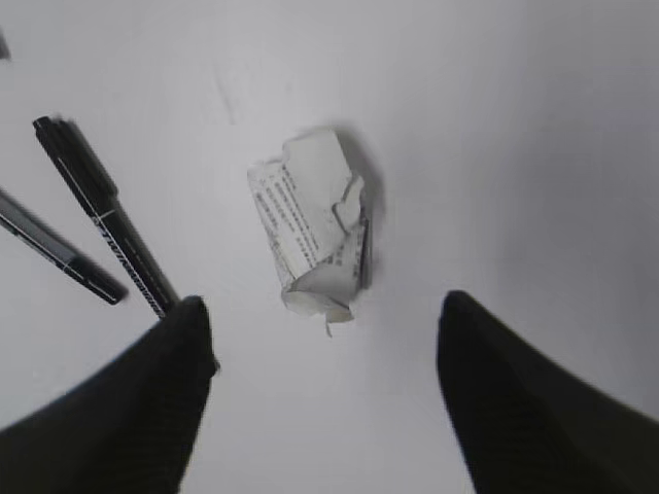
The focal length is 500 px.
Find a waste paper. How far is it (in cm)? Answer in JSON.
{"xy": [315, 227], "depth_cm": 22.1}
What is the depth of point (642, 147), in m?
0.201
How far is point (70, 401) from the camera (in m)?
0.077
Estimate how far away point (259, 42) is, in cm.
20.6
